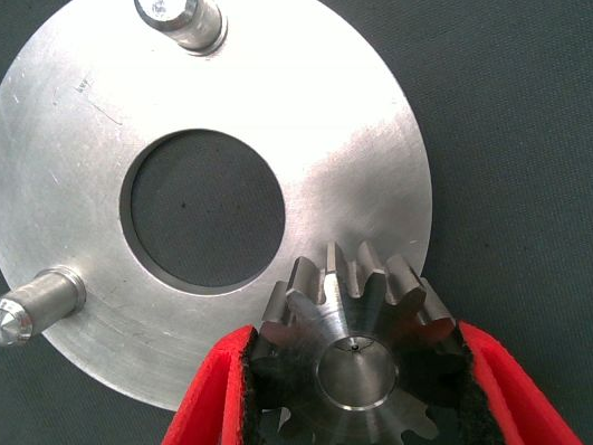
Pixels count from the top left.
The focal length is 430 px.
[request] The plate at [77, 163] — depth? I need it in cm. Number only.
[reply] 12.8
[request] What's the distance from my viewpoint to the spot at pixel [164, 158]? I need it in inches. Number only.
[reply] 5.2
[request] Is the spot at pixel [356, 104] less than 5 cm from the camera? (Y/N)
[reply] N
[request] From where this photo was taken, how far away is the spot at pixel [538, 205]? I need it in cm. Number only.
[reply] 12.7
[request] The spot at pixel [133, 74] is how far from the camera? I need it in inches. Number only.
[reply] 4.8
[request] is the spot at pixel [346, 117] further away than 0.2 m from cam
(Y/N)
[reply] N
